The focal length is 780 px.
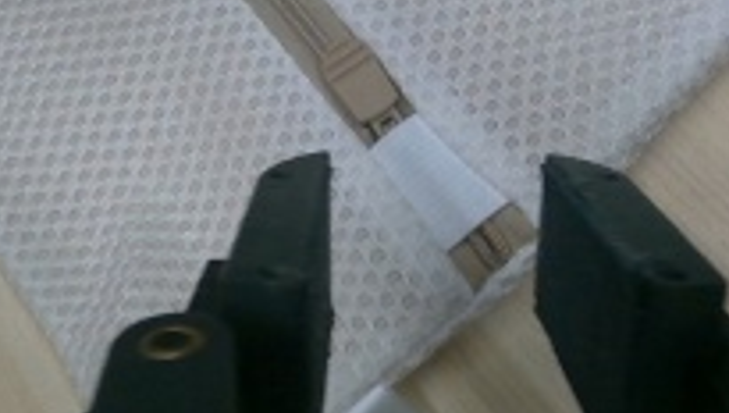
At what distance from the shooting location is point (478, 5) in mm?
153

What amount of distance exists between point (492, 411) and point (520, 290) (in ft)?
0.07

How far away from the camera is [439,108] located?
150 millimetres

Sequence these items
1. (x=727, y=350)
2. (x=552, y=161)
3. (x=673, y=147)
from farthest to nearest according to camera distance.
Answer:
(x=673, y=147) > (x=552, y=161) > (x=727, y=350)

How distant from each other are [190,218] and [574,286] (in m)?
0.09

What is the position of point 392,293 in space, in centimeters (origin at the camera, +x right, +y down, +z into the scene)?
(0.5, 1.6, 14.5)

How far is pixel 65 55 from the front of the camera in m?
0.16

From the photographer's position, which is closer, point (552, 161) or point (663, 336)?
point (663, 336)

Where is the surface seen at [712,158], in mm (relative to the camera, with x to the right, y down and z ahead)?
(65, -9, 142)

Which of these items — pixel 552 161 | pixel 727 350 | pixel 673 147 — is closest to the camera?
pixel 727 350

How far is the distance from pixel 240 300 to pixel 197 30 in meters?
0.10

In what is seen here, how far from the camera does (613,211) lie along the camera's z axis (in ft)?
0.27

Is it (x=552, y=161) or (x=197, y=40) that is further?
(x=197, y=40)

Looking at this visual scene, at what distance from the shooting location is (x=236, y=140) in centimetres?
15.4

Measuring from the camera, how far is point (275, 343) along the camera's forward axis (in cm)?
7.4

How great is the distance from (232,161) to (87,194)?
0.102ft

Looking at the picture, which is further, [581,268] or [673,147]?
[673,147]

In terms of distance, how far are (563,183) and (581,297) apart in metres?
0.01

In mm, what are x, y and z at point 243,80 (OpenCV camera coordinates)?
(-25, -26, 157)

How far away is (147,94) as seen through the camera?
0.520 ft

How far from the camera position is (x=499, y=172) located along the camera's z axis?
0.481 ft

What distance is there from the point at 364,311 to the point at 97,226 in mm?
57

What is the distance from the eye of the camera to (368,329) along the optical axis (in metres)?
0.14
